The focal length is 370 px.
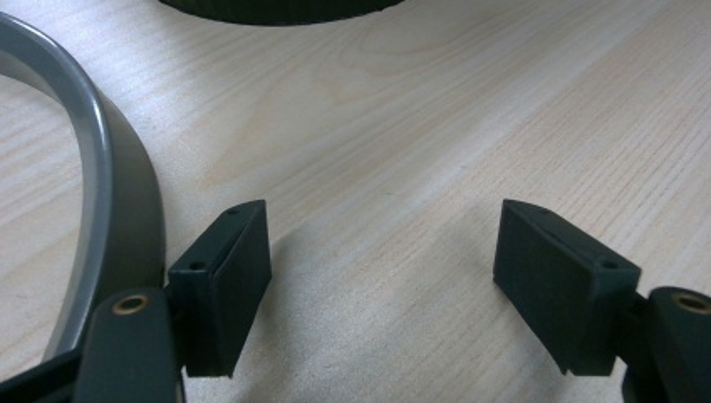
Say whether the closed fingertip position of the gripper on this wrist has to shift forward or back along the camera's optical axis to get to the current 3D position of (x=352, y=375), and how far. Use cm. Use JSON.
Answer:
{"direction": "back", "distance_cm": 2.0}

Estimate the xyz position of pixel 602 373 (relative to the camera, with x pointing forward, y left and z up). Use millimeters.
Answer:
(68, -47, -32)

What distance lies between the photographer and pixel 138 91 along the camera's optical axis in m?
0.145

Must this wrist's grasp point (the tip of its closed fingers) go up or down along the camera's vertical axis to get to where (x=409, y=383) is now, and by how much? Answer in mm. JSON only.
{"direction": "down", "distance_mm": 39}

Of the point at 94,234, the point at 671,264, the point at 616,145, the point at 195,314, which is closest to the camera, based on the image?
the point at 195,314

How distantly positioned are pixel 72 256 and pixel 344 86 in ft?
0.358

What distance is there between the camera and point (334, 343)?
0.098 m

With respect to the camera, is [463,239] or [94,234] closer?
[94,234]

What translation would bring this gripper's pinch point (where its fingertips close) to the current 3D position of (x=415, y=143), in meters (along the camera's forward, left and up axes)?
(0.018, -0.012, 0.029)

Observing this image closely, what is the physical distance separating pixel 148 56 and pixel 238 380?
0.138 m

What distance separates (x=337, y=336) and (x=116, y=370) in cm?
5.9

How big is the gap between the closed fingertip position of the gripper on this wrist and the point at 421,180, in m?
0.022

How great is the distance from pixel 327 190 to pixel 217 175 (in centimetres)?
3.9

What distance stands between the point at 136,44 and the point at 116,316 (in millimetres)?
145

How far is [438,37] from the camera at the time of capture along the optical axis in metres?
0.162

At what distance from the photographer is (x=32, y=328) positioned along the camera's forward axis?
0.099 metres

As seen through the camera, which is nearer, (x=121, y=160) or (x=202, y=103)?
(x=121, y=160)

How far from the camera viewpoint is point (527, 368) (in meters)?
0.095

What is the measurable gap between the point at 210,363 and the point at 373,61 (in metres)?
0.130

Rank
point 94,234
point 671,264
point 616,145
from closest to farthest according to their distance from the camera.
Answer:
point 94,234 → point 671,264 → point 616,145

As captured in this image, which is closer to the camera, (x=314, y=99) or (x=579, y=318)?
(x=579, y=318)

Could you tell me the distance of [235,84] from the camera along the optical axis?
0.481 feet

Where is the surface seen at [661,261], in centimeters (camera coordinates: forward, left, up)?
(11.0, -9.3, -1.8)

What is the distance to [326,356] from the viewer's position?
0.096 metres

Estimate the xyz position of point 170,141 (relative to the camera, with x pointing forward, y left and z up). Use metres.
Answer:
(0.132, 0.067, 0.022)

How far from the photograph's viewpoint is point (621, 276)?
0.062 m

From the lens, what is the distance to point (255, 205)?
0.088 meters
